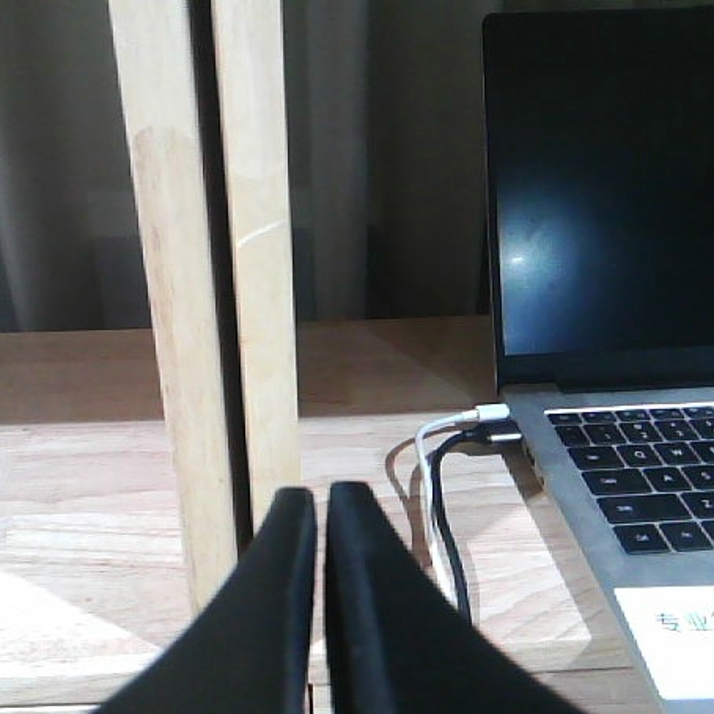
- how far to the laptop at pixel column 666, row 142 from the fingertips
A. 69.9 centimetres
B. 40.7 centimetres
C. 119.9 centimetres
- B.
